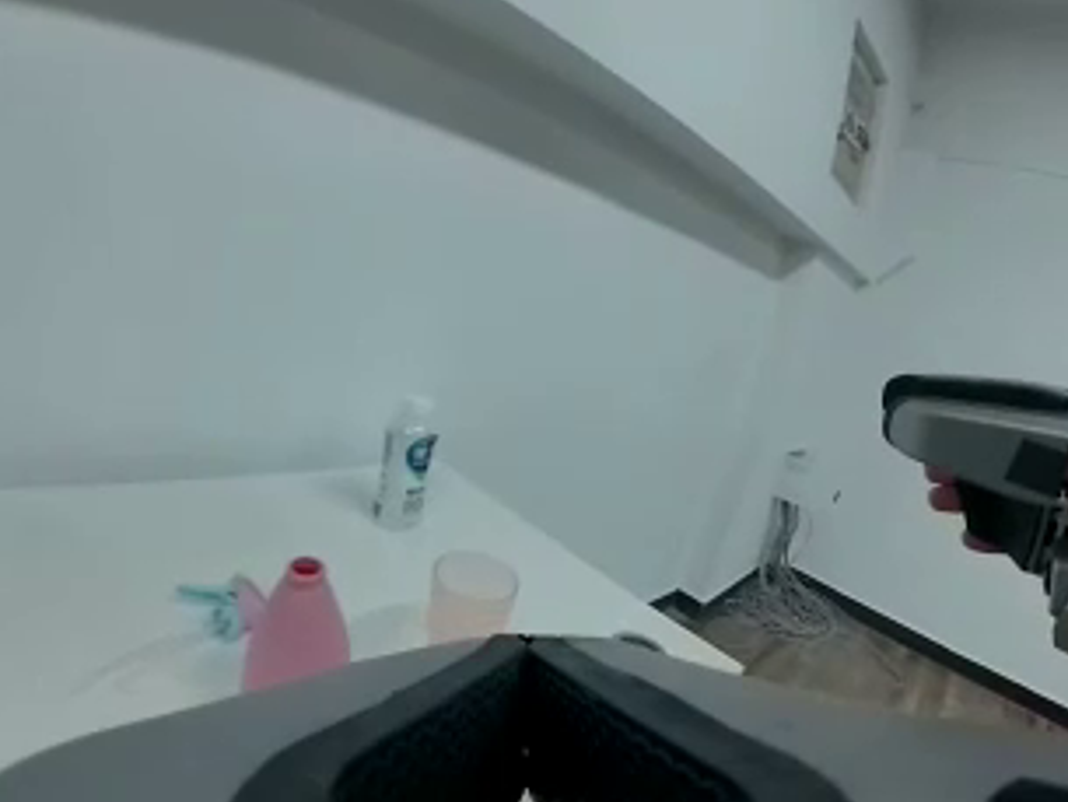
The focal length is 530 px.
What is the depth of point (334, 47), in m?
0.65
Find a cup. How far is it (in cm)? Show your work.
Pixel: (474, 597)
Endpoints: (428, 597), (516, 597)
Apparent span = 516 - 428 = 88 px
Real span ≈ 7.7 cm
Distance from the camera = focal length · real span / apparent span = 530 · 7.7 / 88 = 46.4 cm
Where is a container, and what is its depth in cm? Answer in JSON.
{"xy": [299, 625], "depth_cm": 31.9}
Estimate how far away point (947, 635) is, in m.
1.89
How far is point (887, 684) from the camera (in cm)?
172.5
